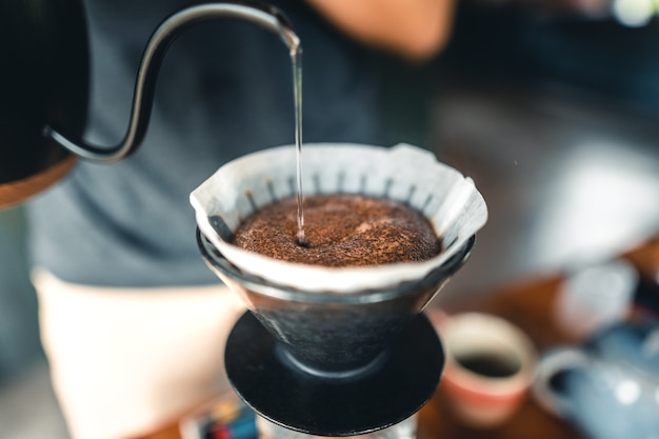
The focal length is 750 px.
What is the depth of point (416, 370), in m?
0.313
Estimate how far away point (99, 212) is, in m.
0.597
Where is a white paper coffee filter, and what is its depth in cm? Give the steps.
Position in the image: (338, 177)
Edges: (193, 206), (483, 204)
Span in pixels = sqrt((483 - 193)^2 + (206 - 204)^2) = 290 px
Actual span: about 12.3 cm
Distance = focal length * actual span / span in pixels = 750 * 12.3 / 290 = 31.8 cm
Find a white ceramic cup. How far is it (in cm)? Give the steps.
Position in the image: (484, 367)
Edges: (475, 313), (494, 426)
Span in pixels = sqrt((494 - 475)^2 + (426 - 313)^2) = 115 px
Actual span: about 8.0 cm
Distance = focal length * actual span / span in pixels = 750 * 8.0 / 115 = 52.2 cm
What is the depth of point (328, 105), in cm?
65.3
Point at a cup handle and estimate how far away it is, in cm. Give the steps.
Position in the image: (550, 372)
Edges: (543, 407), (570, 347)
Span in pixels = sqrt((570 - 543)^2 + (407 - 347)^2) = 66 px
Actual span: about 4.5 cm
Distance = focal length * actual span / span in pixels = 750 * 4.5 / 66 = 51.1 cm
